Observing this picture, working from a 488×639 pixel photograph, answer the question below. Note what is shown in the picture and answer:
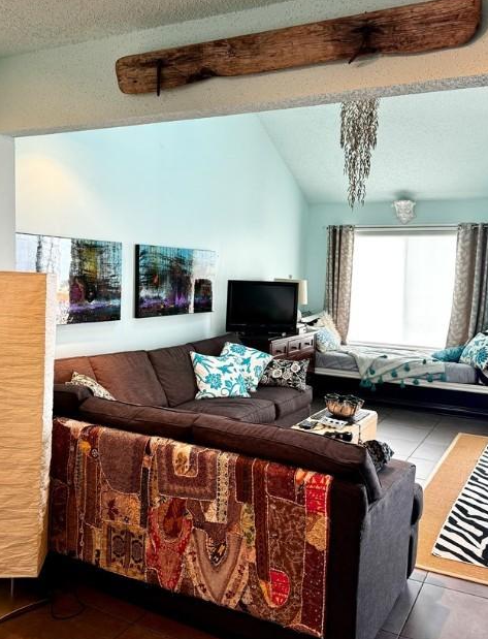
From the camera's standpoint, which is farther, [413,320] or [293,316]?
[413,320]

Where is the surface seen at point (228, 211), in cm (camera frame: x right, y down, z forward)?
(-15, -109, 583)

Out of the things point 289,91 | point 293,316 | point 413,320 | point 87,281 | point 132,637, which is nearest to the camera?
point 289,91

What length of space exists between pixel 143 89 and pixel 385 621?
7.86ft

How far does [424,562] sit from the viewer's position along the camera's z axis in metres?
3.01

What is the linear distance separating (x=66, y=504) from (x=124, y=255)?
2225mm

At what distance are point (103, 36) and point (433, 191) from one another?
5.34 meters

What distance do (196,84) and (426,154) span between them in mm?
4644

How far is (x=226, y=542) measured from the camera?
2195 millimetres

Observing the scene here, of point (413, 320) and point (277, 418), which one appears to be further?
point (413, 320)

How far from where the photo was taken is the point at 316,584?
2035mm

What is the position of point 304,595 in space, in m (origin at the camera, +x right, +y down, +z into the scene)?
(0.22, 0.98, 2.05)

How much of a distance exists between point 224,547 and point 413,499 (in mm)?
940

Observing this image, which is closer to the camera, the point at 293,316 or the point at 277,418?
the point at 277,418

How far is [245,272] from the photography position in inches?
246

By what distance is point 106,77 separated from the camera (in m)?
2.33

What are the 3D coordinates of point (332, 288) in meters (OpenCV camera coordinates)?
(1.16, -0.41, 7.60)

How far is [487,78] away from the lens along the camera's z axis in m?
1.71

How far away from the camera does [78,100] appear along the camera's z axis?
2413mm

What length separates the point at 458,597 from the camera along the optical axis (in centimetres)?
270

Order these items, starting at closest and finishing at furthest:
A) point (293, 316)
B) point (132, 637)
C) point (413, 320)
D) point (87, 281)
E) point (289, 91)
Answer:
point (289, 91) → point (132, 637) → point (87, 281) → point (293, 316) → point (413, 320)

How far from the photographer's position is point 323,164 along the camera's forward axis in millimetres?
6797

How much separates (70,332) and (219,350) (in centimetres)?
161
